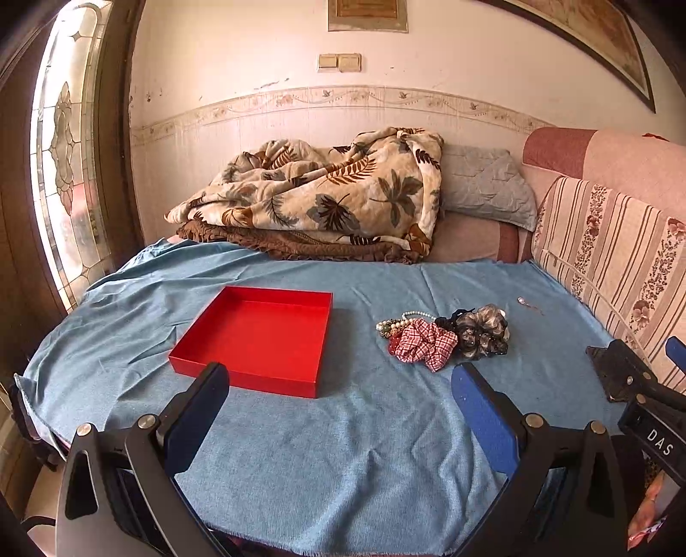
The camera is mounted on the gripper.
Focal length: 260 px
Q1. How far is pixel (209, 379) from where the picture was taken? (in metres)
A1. Looks like 0.090 meters.

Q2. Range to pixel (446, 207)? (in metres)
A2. Close to 0.708 meters.

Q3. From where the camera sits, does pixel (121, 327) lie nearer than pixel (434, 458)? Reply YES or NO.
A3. NO

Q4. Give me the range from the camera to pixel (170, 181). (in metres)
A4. I'd say 1.010 meters.

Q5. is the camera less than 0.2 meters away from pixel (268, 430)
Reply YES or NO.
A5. NO

